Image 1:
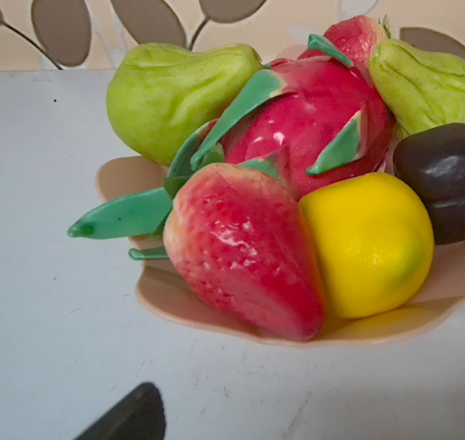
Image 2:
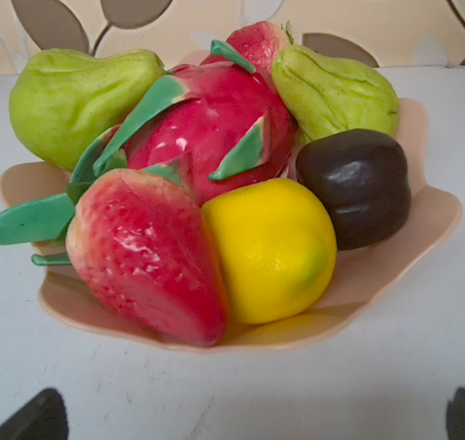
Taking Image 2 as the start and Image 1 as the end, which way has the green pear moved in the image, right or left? right
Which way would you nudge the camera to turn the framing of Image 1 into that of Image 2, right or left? right
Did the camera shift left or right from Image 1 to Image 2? right
